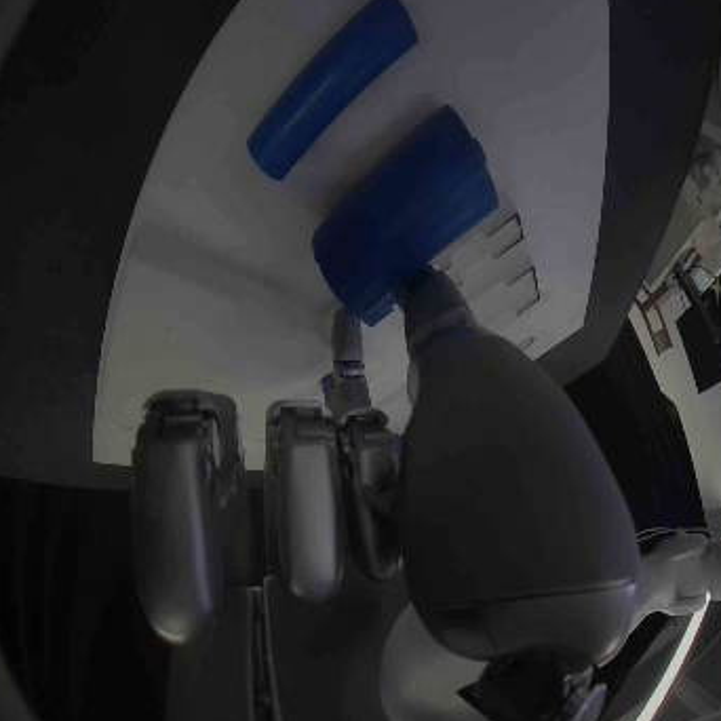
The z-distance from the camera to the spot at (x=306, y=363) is 0.159 metres.
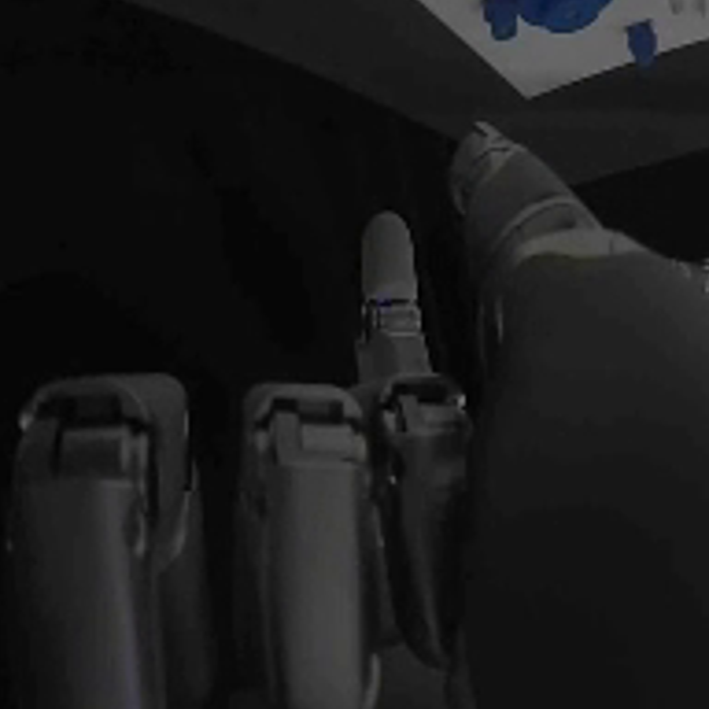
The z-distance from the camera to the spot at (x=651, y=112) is 0.461 metres.
